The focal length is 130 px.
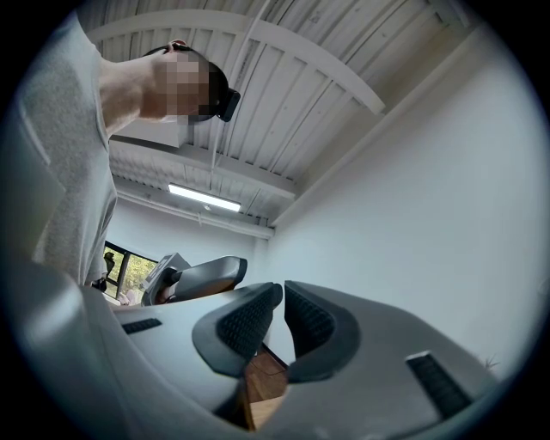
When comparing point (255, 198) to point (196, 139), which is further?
point (255, 198)

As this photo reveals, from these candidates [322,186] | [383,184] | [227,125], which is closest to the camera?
[383,184]

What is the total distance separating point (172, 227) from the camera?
2635 mm

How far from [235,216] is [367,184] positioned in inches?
109.98

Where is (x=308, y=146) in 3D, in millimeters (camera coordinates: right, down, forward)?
(427, -957, 1579)

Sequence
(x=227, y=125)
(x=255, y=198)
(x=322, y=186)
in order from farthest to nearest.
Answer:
(x=255, y=198), (x=322, y=186), (x=227, y=125)

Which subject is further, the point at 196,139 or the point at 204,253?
the point at 204,253

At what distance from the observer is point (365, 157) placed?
1.170m

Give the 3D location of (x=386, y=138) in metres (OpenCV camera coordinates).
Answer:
(1.094, -0.789, 0.935)

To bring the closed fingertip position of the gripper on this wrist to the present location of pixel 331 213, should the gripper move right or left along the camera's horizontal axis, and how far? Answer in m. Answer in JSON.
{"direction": "right", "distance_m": 0.705}

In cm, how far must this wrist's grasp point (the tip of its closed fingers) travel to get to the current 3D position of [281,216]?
262.5

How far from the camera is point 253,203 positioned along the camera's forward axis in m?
2.787

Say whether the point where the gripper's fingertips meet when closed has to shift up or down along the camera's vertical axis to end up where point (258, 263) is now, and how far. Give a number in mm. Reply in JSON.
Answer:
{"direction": "down", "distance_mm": 1114}

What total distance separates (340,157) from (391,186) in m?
0.677

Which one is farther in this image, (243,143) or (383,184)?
(243,143)

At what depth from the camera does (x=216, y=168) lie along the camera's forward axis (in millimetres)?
1683

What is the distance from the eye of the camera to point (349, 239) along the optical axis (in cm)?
124.0

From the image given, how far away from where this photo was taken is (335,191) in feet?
5.109

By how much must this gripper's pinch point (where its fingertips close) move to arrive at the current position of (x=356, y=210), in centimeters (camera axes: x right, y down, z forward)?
(84.1, -12.7, 112.0)

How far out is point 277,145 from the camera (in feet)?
5.261

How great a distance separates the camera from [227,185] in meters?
2.329

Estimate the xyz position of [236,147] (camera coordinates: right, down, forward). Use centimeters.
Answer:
(-55.4, -99.7, 165.5)

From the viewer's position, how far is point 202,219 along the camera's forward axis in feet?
8.618

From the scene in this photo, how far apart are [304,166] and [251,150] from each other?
2.697 ft

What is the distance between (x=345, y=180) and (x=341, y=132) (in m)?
0.618

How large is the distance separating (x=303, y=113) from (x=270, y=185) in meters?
1.071

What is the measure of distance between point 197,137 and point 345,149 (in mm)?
1954
